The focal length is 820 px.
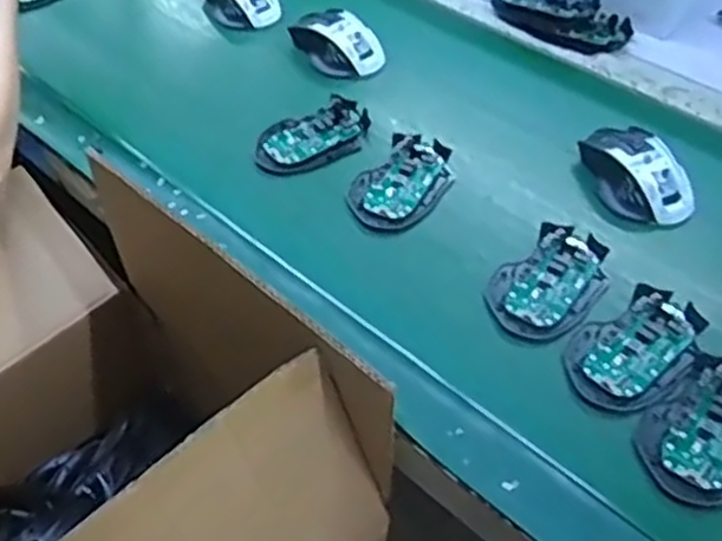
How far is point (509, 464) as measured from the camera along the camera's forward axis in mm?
551

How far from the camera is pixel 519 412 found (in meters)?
0.587

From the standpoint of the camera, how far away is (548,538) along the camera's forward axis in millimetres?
521

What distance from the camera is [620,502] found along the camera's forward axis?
0.539 m

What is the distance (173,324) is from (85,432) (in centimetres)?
19.9

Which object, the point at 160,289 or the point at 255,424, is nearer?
the point at 255,424

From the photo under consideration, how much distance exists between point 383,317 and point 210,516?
0.207m

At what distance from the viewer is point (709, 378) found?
58.5 cm

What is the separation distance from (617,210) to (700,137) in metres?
0.141

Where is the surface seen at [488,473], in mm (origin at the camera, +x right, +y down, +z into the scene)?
(84, 134, 547)

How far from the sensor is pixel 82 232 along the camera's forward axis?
82.0 centimetres

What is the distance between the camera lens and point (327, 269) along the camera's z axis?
682 mm

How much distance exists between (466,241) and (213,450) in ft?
0.936

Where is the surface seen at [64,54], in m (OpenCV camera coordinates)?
(-0.340, -0.248, 0.921)

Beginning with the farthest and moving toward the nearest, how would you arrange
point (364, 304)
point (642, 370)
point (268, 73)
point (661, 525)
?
point (268, 73) → point (364, 304) → point (642, 370) → point (661, 525)

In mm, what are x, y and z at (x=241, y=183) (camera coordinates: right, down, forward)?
(-110, -80, 747)

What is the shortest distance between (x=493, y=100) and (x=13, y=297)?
506 mm

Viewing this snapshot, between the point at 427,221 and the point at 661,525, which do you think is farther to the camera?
the point at 427,221

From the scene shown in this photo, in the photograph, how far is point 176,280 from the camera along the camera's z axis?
74.7 cm

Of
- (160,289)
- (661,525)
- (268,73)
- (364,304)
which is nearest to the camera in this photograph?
(661,525)

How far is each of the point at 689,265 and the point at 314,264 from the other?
298mm

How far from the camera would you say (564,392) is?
1.943 ft

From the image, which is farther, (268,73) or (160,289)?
(268,73)
